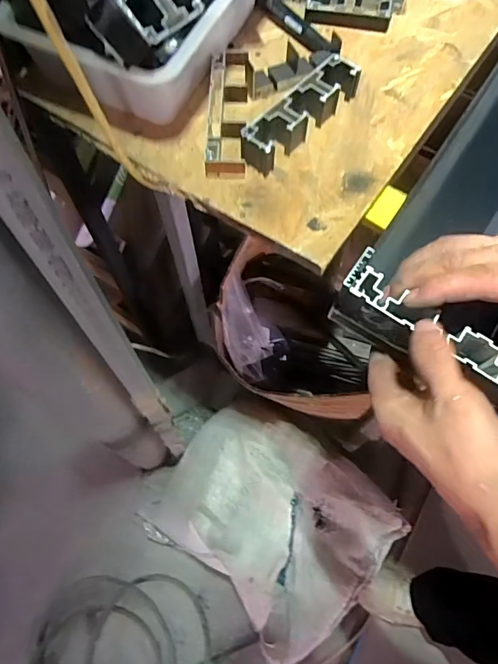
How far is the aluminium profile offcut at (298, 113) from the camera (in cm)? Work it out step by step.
Edges: (246, 164), (355, 65)
True size ≈ 13.6 cm
Apparent size = √((355 − 246)² + (164 − 65)²) = 147 px
Focal length ≈ 460 px
Depth = focal length × true size / apparent size = 460 × 13.6 / 147 = 42.6 cm
